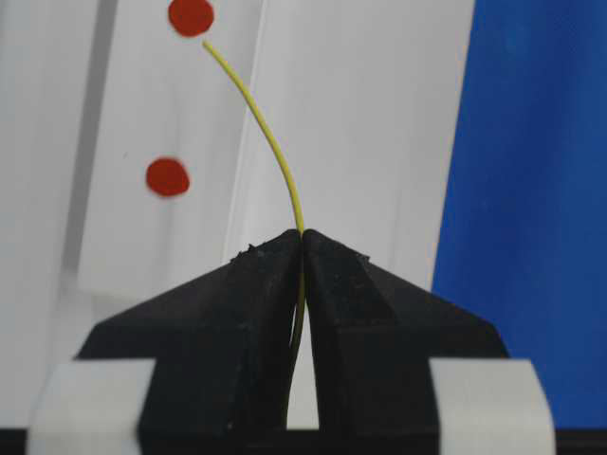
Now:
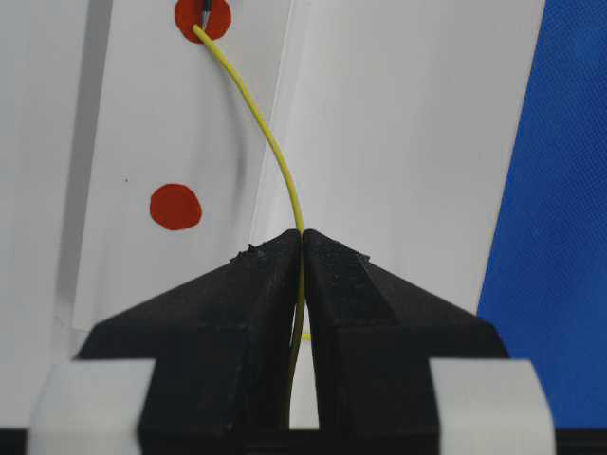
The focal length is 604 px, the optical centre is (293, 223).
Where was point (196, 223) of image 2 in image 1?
[186, 190]
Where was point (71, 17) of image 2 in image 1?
[80, 21]
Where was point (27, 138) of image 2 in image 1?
[39, 124]
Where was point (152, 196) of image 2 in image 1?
[147, 168]
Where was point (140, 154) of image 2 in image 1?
[138, 130]
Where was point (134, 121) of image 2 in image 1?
[132, 103]
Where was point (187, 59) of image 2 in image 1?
[177, 50]
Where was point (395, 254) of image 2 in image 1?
[362, 223]
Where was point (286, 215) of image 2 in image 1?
[265, 189]
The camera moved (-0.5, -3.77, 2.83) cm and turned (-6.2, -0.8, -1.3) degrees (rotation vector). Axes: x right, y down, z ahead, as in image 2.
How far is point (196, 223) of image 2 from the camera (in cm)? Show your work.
Match in image 1: (186, 190)
Lens distortion: small
With the camera's turn undone = (186, 190) rotated by (6.2, 0.8, 1.3) degrees = (195, 122)
Shift in y = 122 - 223 = -101 px
Pixels from centre = 122 - 223 = -101 px
Depth = (focal length * move down - pixels from centre * move ahead) / shift = (604 * (-3.77) - (-101) * 2.83) / (-101) = (-2277.08 - (-285.83)) / (-101) = -1991.25 / (-101) = 19.7 cm
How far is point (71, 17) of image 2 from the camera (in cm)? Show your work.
Match in image 1: (80, 21)
Lens distortion: small
With the camera's turn undone = (80, 21) rotated by (6.2, 0.8, 1.3) degrees = (86, -58)
Shift in y = -58 - 17 = -75 px
Pixels from centre = -58 - 223 = -281 px
Depth = (focal length * move down - pixels from centre * move ahead) / shift = (604 * (-3.77) - (-281) * 2.83) / (-75) = (-2277.08 - (-795.23)) / (-75) = -1481.85 / (-75) = 19.8 cm
